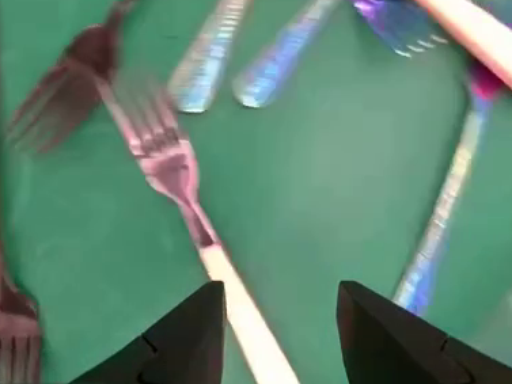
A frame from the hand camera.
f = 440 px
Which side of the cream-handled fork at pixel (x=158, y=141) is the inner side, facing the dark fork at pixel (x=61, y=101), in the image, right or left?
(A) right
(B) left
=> (B) left
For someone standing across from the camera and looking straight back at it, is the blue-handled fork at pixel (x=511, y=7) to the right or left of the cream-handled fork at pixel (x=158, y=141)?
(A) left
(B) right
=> (A) left
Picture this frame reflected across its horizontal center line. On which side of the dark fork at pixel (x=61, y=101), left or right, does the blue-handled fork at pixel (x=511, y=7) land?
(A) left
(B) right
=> (B) right
